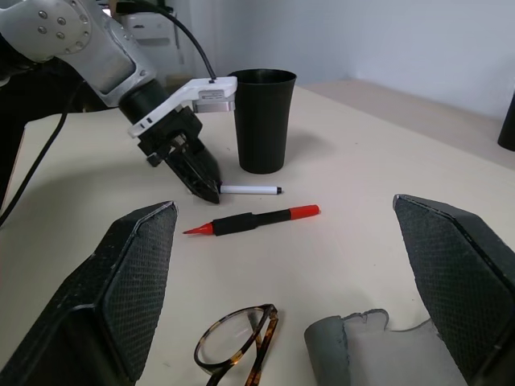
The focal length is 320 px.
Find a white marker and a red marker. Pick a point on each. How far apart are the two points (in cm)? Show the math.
White marker: pixel (226, 189), depth ≈ 37.3 cm
Red marker: pixel (247, 221), depth ≈ 31.2 cm
Offset in the image plane ≈ 4.1 cm
Depth offset = 37.3 − 31.2 = 6.1 cm
Total distance = √(offset in the image plane² + depth offset²) = √(4.1² + 6.1²) = 7.3 cm
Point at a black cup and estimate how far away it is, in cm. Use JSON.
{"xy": [265, 130], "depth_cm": 38.2}
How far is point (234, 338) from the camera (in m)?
0.210
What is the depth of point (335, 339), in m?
0.181
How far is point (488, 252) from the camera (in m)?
0.064
